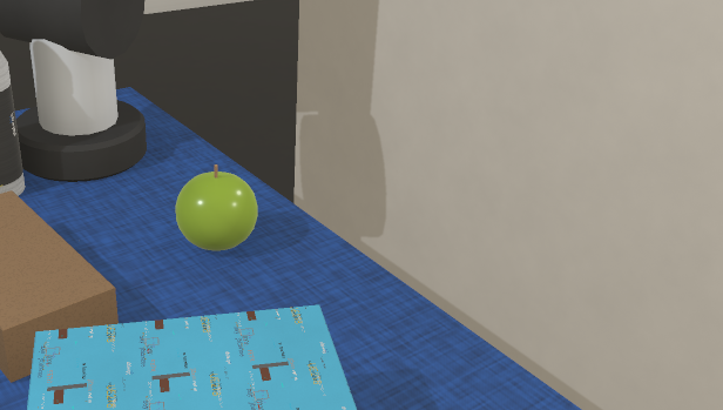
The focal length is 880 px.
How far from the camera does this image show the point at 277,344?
47.8 cm

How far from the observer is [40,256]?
57.7 cm

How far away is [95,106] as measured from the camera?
0.75m

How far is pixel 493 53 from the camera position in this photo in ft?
2.76

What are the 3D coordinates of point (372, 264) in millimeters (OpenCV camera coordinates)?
(8, 46, 669)

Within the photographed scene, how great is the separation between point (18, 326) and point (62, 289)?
1.59 inches

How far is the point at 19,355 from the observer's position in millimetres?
523

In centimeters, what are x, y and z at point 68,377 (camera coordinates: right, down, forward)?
(-15.0, 8.8, 44.4)

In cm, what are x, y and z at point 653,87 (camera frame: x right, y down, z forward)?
(23.4, -9.5, 71.6)

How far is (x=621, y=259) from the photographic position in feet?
2.59

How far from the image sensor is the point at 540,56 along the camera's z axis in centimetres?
79.7

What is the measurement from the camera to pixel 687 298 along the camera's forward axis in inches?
29.41

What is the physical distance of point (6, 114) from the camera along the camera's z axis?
2.263 feet
